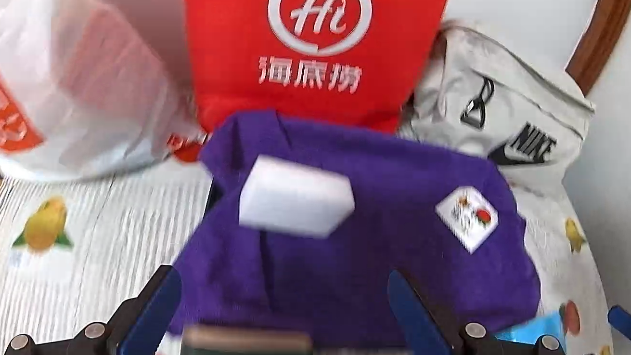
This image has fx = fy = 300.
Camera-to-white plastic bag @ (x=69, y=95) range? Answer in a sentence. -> The white plastic bag @ (x=69, y=95) lies at roughly 161 millimetres from the camera.
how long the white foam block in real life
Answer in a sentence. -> Judging from the image, the white foam block is about 89 millimetres long.
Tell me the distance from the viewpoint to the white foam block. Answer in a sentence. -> The distance between the lens and the white foam block is 216 millimetres.
